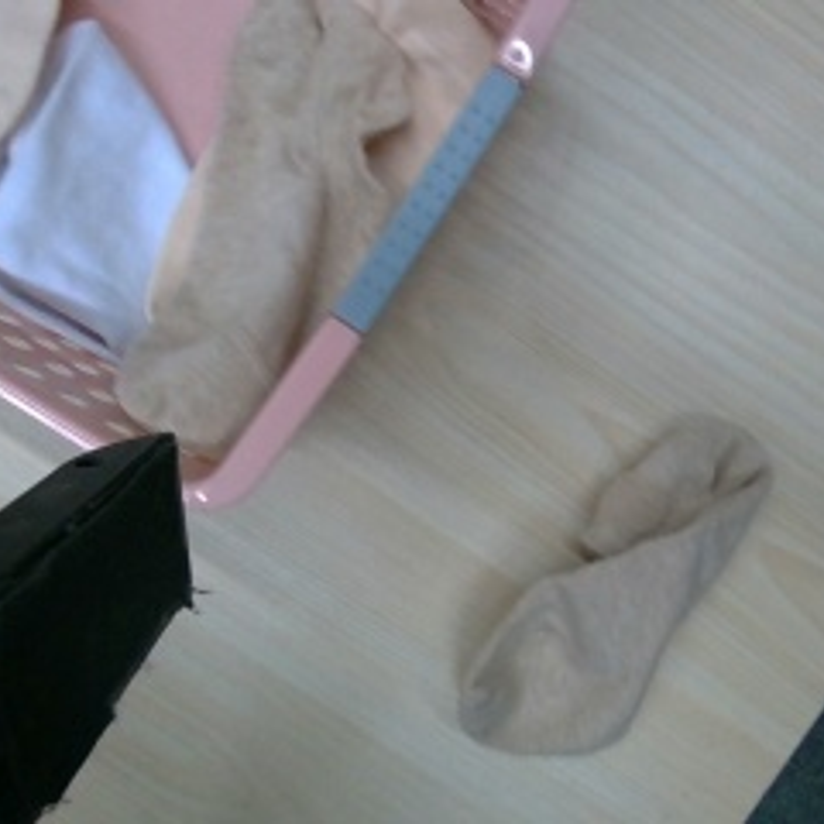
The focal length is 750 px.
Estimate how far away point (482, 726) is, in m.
0.286
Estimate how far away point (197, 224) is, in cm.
26.4
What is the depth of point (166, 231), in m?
0.265
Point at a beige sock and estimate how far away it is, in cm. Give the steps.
Location: (557, 678)
Edges: (512, 751), (729, 425)
Span in pixels = sqrt((729 - 512)**2 + (751 - 425)**2) = 392 px
Real span ~ 15.0 cm
Distance = focal length * real span / span in pixels = 750 * 15.0 / 392 = 28.7 cm
